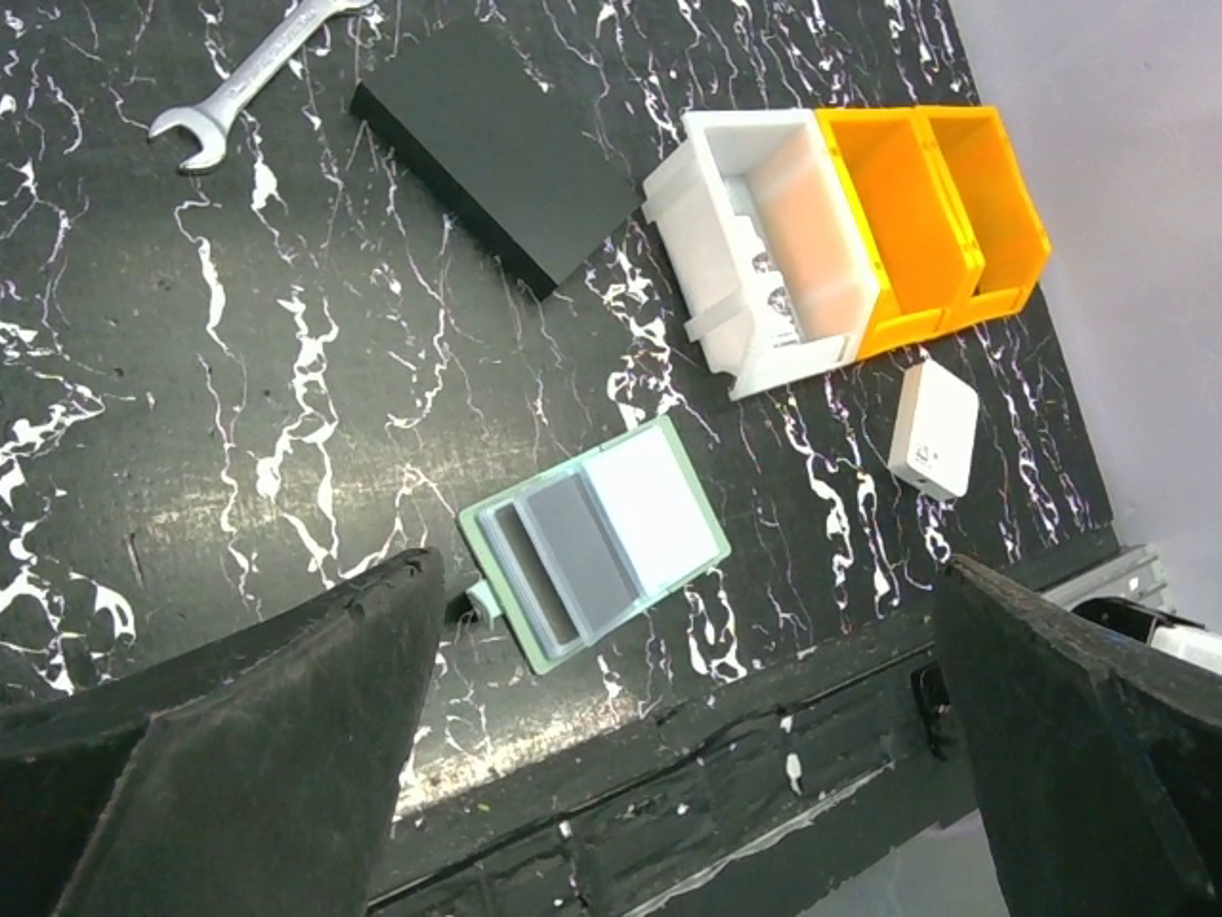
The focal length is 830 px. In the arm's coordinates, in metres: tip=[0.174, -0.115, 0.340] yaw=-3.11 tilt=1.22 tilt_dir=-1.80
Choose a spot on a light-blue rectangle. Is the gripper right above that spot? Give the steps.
Light-blue rectangle: pixel (653, 509)
Where the gripper would land: (319, 643)
Error right in the image ≈ 0.189 m
Error up in the image ≈ 0.090 m
Image right, in the arm's axes = (cos(yaw), sin(yaw)) = (cos(-3.11), sin(-3.11)) = (-1.000, -0.032)
Image up, in the arm's axes = (-sin(yaw), cos(yaw)) = (0.032, -1.000)
Move = error right × image right + error up × image up = 0.189 × (-1.000, -0.032) + 0.090 × (0.032, -1.000) = (-0.186, -0.096) m
New position = tip + move = (0.174, -0.115) + (-0.186, -0.096) = (-0.012, -0.211) m
Distance to move = √((-0.186)² + (-0.096)²) = 0.209 m
Lined up (within 0.02 m)? 0.209 ≥ 0.02, so no
